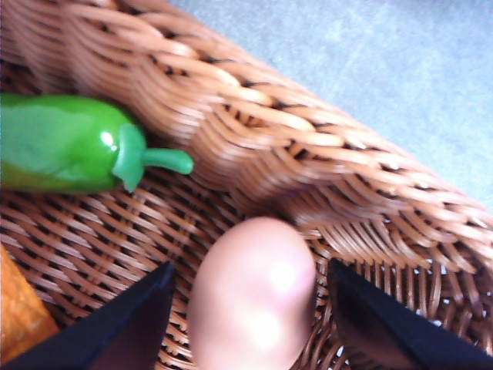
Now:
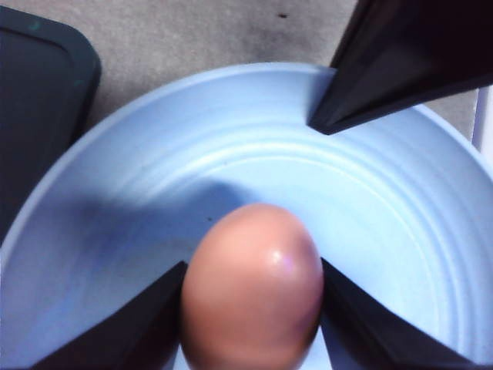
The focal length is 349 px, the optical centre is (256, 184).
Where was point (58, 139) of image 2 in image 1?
out of view
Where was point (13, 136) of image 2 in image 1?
out of view
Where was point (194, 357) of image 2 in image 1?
on the gripper
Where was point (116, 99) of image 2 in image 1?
out of view
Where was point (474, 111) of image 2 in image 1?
out of view
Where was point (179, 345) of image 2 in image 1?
on the gripper
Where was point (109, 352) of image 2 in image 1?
on the gripper
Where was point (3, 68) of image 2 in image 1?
out of view
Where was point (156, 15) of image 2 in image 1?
out of view
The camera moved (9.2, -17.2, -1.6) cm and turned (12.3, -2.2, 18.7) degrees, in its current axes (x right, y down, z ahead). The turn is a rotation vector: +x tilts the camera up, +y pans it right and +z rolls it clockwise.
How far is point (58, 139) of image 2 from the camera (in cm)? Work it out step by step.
Same point in image 1: out of view, so can't triangulate
Depth ≈ 19.4 cm
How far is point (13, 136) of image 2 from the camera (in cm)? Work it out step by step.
Same point in image 1: out of view, so can't triangulate
Depth ≈ 19.4 cm
